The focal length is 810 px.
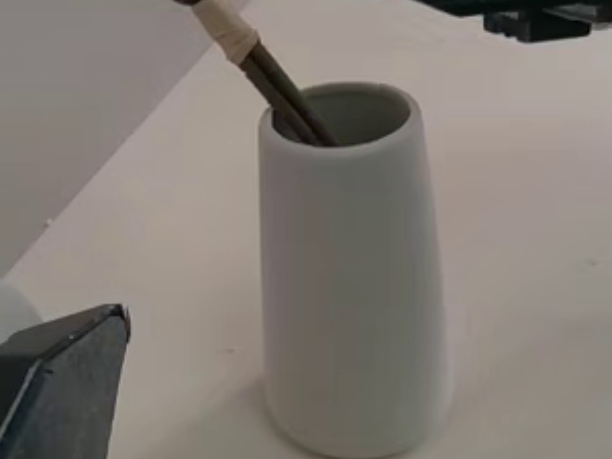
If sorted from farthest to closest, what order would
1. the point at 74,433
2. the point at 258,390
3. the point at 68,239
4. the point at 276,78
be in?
the point at 68,239 > the point at 258,390 > the point at 276,78 > the point at 74,433

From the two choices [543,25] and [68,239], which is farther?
[68,239]

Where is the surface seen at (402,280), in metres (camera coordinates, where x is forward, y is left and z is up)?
(0.286, -0.035, -0.019)

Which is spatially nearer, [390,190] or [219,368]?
[390,190]

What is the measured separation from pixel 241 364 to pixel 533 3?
20.0cm

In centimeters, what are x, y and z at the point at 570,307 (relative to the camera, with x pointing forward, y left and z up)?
(38.5, -12.8, -3.8)

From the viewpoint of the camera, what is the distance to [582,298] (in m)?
0.390

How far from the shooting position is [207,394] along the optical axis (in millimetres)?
359

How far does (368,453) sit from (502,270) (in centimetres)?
14.1

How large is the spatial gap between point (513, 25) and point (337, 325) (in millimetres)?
138

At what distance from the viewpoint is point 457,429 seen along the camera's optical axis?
0.330 metres

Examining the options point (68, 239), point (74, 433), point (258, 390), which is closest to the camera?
point (74, 433)

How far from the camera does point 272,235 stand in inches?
11.24

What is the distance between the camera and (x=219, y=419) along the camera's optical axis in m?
0.346

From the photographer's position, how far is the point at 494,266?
0.416 metres

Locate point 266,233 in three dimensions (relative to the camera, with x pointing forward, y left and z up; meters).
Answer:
(0.290, 0.014, -0.002)

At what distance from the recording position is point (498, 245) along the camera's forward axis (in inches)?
16.91

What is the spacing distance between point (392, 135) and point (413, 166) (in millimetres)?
16

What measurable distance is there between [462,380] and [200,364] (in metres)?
0.121

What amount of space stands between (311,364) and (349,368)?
15 mm

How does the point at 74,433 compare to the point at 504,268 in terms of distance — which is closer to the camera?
the point at 74,433

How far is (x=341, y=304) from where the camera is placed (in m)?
0.284

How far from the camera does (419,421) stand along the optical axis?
317mm
